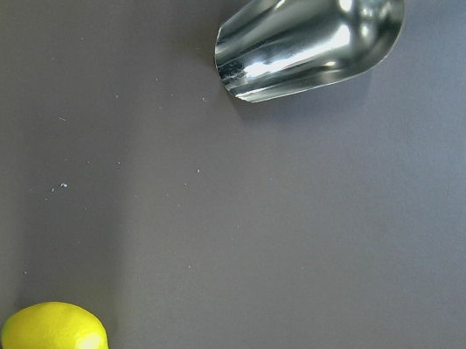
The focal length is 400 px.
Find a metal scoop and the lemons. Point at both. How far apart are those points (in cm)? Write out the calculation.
Metal scoop: at (313, 38), depth ≈ 32.8 cm
Lemons: at (54, 345), depth ≈ 31.2 cm
Gap in the image plane ≈ 31.7 cm
Depth gap = 32.8 - 31.2 = 1.6 cm
Total distance = √(gap in the image plane² + depth gap²) = √(31.7² + 1.6²) = 31.7 cm
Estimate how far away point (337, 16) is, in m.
0.325
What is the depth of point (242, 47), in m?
0.334
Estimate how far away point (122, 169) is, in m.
0.356
